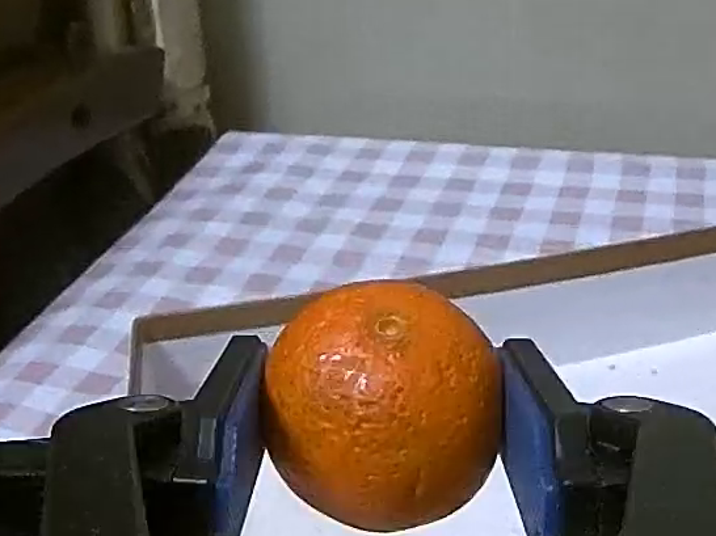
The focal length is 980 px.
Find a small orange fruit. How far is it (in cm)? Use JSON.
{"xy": [380, 388], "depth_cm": 12.7}
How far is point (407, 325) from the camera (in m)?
0.133
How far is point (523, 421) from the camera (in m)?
0.120
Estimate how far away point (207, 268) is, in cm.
44.0
